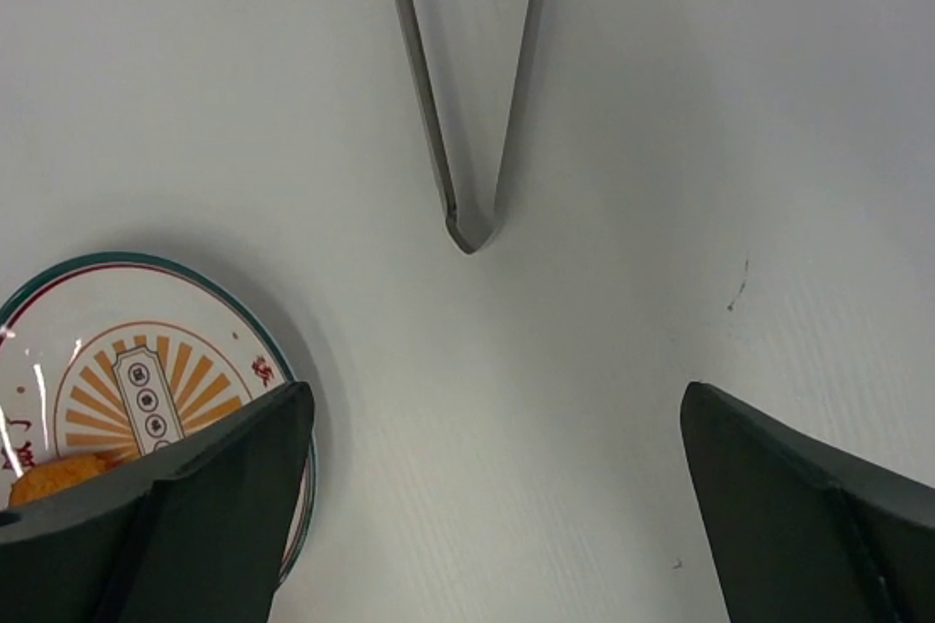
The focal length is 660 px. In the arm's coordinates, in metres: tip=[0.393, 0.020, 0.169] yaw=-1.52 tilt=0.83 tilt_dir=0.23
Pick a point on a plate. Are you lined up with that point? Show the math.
Plate: at (118, 355)
Going straight down, the gripper lands at: (567, 336)
Offset right in the picture ≈ -0.232 m
Offset up in the picture ≈ -0.011 m
Picture right, in the arm's axes = (cos(yaw), sin(yaw)) = (cos(-1.52), sin(-1.52)) = (0.051, -0.999)
Picture up, in the arm's axes = (-sin(yaw), cos(yaw)) = (0.999, 0.051)
Move = offset right × picture right + offset up × picture up = -0.232 × (0.051, -0.999) + (-0.011) × (0.999, 0.051) = (-0.023, 0.231) m
Goal = tip + move = (0.393, 0.020) + (-0.023, 0.231) = (0.370, 0.251) m
Length of the move = √((-0.023)² + 0.231²) = 0.232 m
Lined up (within 0.02 m)? 0.232 ≥ 0.02, so no
